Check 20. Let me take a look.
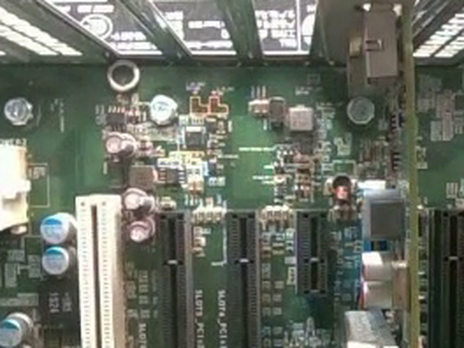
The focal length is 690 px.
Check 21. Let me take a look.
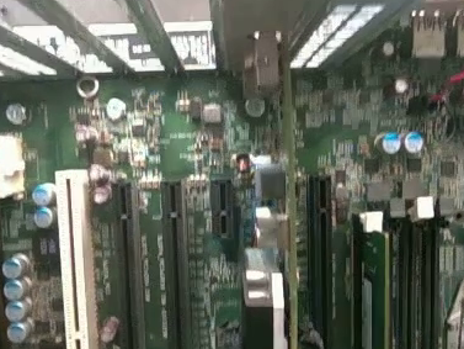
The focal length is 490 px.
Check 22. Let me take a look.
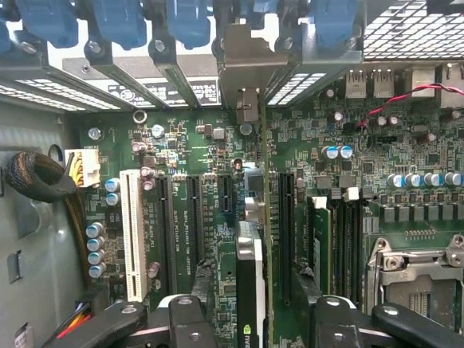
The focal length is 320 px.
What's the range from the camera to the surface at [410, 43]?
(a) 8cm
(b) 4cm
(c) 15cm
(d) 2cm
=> (c) 15cm
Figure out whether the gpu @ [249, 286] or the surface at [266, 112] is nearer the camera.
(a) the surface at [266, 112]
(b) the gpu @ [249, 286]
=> (b) the gpu @ [249, 286]
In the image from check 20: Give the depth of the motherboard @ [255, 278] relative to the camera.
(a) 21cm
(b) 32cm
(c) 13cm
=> (a) 21cm
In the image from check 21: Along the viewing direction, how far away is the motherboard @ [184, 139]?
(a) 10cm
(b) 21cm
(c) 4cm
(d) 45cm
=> (b) 21cm
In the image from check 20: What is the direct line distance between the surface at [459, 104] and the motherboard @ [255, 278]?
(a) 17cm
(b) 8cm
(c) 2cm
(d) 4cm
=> (b) 8cm
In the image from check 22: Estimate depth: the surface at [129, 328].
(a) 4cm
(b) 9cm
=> (b) 9cm
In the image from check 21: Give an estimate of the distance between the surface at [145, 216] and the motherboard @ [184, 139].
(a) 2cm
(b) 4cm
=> (b) 4cm
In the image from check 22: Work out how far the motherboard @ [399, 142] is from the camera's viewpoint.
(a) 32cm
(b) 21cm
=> (b) 21cm
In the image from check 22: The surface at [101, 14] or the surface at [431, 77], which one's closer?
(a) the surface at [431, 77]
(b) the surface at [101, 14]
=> (b) the surface at [101, 14]
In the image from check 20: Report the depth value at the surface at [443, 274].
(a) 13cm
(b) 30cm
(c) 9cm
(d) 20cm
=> (d) 20cm
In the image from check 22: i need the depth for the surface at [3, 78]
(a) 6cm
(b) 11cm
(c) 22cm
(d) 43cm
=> (b) 11cm
